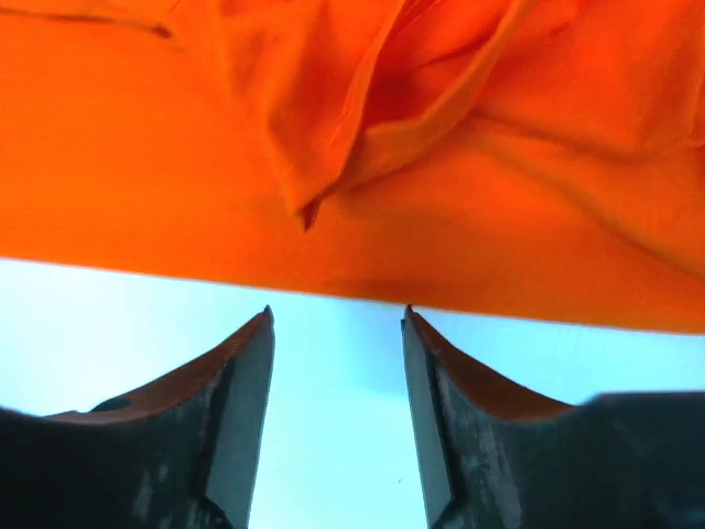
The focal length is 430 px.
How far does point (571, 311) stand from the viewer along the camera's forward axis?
0.177m

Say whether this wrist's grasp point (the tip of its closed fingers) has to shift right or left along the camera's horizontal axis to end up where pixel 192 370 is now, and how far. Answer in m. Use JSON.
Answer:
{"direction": "left", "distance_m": 0.030}

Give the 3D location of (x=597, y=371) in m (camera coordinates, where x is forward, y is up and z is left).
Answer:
(0.184, -0.046, -0.107)

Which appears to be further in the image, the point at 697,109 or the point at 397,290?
the point at 397,290

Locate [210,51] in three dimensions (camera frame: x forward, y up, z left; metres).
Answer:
(0.160, 0.080, 0.053)

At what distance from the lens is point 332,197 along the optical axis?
17.8 centimetres

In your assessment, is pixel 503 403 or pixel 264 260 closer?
pixel 503 403

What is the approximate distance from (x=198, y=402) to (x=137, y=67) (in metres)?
0.157

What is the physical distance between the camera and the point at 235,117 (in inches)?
6.88

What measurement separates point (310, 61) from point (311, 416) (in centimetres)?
16.7

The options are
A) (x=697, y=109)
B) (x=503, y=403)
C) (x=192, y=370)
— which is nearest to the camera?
(x=503, y=403)

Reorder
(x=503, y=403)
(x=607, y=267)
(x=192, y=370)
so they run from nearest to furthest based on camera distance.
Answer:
(x=503, y=403) → (x=192, y=370) → (x=607, y=267)

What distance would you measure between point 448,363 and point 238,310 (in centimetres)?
13.6

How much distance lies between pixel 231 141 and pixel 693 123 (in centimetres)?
16.8

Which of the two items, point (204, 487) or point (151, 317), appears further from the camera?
point (151, 317)

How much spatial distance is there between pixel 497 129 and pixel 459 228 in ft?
0.132

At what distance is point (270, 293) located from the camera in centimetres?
20.2

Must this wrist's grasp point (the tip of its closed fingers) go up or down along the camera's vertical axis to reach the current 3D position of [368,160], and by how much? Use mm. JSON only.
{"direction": "up", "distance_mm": 58}

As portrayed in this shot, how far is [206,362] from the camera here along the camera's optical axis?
0.101m

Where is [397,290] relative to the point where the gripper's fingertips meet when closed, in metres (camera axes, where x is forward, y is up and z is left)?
(0.041, 0.009, -0.026)

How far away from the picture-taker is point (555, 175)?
15.7 centimetres

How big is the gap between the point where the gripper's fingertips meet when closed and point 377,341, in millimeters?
56

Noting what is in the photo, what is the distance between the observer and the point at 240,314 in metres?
0.210

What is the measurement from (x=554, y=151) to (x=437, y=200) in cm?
4.5

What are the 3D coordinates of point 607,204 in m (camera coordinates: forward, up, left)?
(0.156, 0.022, -0.094)

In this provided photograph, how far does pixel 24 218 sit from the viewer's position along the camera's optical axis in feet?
0.701

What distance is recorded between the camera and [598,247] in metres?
0.165
